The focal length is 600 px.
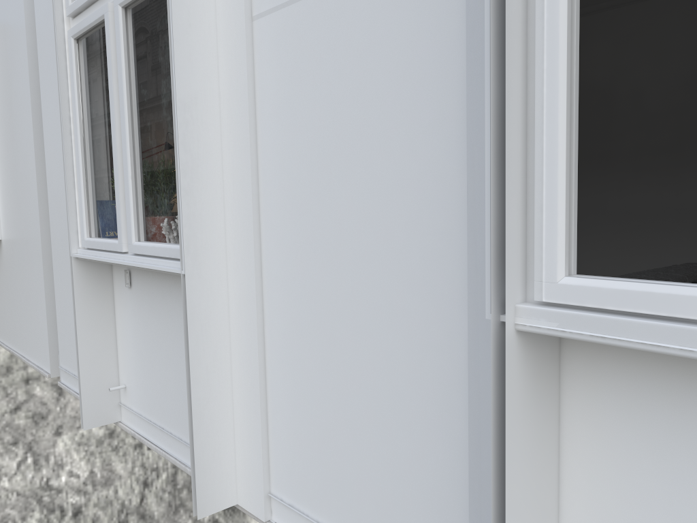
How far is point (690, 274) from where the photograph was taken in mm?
2975

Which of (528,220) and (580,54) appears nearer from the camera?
(528,220)

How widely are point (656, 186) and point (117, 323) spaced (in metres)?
4.80

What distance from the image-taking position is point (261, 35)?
1.75m

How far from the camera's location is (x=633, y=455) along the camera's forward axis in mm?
1033

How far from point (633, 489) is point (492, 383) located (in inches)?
12.0

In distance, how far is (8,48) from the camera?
12.4 ft

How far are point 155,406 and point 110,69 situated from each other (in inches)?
53.4

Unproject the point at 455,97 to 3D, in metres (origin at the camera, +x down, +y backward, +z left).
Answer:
(-0.33, -1.25, -0.22)

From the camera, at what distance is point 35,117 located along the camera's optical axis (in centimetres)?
354

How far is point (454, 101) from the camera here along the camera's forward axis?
1.25 m

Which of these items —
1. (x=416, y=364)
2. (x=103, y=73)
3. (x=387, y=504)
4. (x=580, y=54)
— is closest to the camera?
(x=416, y=364)

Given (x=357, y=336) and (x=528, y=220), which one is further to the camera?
(x=357, y=336)

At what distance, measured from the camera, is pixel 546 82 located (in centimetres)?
95

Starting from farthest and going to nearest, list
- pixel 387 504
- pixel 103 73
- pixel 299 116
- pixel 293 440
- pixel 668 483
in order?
1. pixel 103 73
2. pixel 293 440
3. pixel 299 116
4. pixel 387 504
5. pixel 668 483

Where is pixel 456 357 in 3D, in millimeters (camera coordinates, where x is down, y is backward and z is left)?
(213, -1305, -233)

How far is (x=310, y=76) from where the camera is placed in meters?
1.60

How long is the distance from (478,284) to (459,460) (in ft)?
1.33

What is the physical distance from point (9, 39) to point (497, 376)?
12.9 ft

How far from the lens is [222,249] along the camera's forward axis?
76.1 inches

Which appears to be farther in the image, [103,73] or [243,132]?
[103,73]

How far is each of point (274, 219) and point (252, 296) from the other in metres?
0.26

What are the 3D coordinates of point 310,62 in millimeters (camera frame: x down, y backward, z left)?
(-520, -1593, 102)
